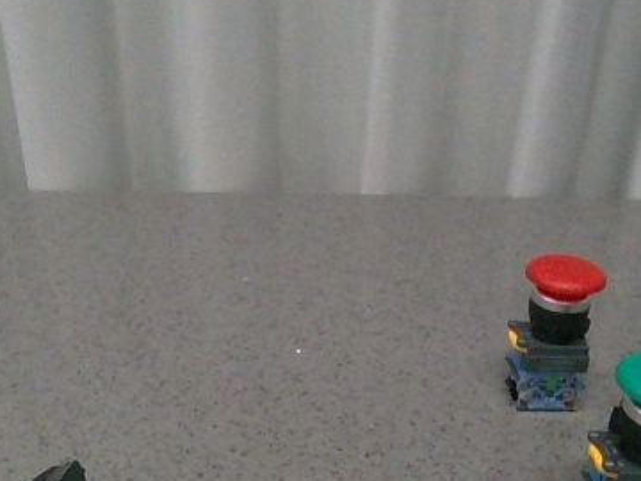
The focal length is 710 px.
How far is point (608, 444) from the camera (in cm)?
28.6
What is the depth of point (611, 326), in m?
0.459
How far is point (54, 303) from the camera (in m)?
0.480
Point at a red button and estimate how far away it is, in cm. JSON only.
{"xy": [567, 278], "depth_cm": 34.2}
